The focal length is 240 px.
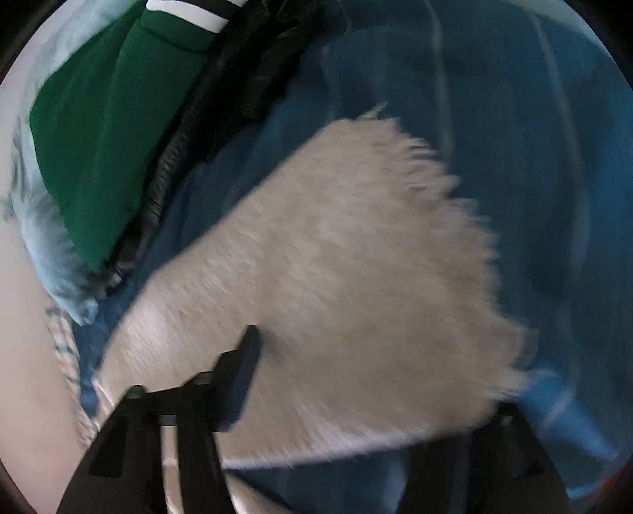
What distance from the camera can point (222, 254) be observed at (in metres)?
0.142
